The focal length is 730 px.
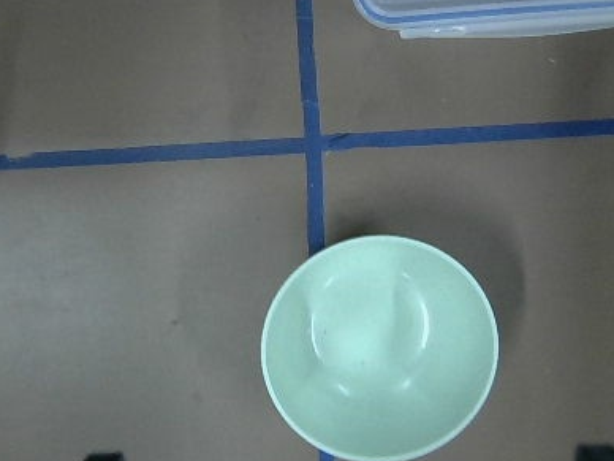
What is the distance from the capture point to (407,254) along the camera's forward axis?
1.450ft

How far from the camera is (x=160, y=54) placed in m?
0.439

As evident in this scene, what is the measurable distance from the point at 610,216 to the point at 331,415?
21.4 cm

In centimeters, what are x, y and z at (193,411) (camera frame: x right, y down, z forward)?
(-7.4, 11.8, 48.4)

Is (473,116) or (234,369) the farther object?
(234,369)

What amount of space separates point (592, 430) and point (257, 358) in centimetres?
22.6

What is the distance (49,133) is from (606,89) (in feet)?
1.128

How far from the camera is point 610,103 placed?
0.449m

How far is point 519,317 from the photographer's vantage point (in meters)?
0.475

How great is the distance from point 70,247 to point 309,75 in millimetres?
185

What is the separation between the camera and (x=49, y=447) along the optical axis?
0.487 metres

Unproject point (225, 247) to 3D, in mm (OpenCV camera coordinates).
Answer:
(-52, 11, 463)

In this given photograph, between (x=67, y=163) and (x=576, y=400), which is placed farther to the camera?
(x=576, y=400)

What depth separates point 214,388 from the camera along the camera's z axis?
1.580 feet

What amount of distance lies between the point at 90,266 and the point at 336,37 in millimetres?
210

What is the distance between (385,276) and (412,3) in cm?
17.5

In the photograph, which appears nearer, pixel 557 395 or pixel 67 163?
pixel 67 163

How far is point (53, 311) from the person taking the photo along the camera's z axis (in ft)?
1.540

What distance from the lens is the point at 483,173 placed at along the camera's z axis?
0.456 m

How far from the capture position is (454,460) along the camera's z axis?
1.620ft

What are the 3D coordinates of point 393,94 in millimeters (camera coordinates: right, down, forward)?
(53, -84, 446)
